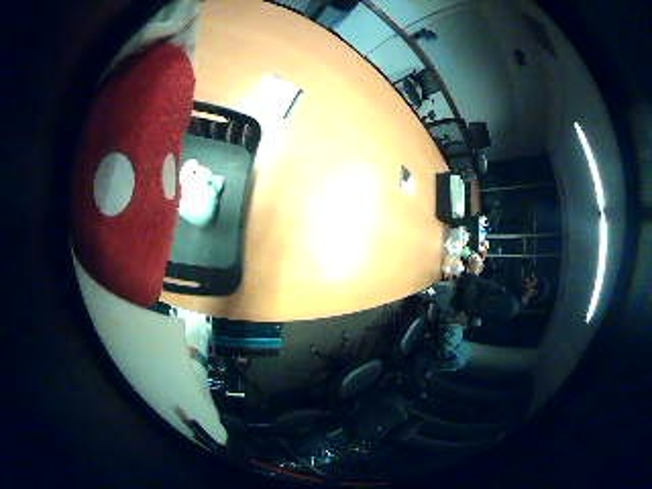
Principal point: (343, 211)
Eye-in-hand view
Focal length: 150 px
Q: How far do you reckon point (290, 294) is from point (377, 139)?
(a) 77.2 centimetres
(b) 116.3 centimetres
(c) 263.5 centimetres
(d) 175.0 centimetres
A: (a)
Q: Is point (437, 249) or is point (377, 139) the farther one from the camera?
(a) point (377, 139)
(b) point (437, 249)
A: (b)
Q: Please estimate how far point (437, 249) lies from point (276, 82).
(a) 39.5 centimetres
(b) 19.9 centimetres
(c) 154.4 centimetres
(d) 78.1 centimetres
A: (c)
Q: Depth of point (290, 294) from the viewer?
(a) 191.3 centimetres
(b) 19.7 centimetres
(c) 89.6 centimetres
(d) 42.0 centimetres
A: (d)
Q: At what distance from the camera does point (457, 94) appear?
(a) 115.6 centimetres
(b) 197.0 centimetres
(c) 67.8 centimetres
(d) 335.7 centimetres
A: (b)
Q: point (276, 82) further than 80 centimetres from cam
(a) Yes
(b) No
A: (b)
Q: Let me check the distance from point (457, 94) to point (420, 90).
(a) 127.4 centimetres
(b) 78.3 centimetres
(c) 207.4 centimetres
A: (b)
